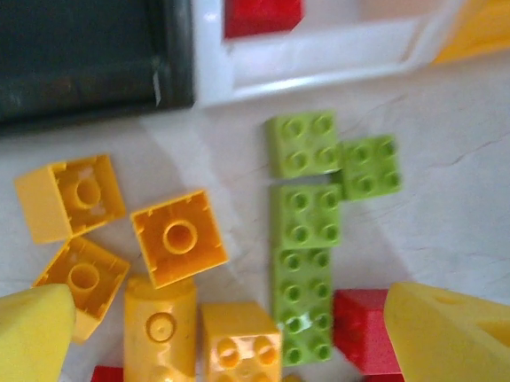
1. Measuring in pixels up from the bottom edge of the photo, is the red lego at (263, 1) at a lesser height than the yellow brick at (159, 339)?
No
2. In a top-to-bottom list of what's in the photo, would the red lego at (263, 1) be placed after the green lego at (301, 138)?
No
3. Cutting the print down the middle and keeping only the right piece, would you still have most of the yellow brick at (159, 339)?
No
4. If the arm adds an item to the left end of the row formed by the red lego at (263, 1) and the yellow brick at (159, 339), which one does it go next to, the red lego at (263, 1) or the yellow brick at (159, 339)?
The yellow brick
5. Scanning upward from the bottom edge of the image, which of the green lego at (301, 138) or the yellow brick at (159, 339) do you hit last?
The green lego
